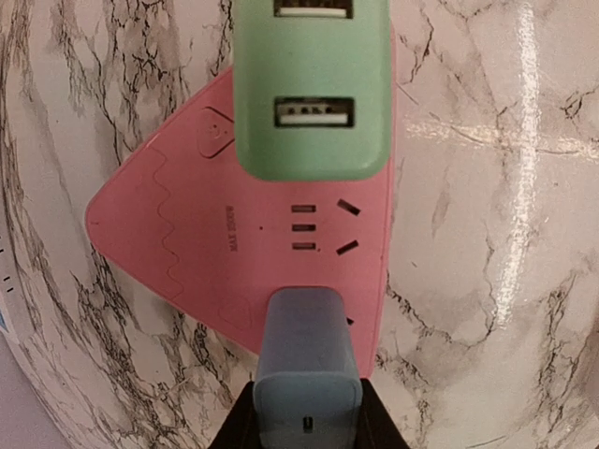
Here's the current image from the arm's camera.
Prompt: Camera-to-point (200, 69) range in centimetres?
Response: Approximately 12.6cm.

Prompt: What's the camera-distance offset of point (104, 259) beyond point (313, 329) in centimetres?
Response: About 9.2cm further away.

Prompt: Calculate the distance from point (81, 412) to point (104, 259). In centimetres, please.
Response: Best guess: 28.2cm.

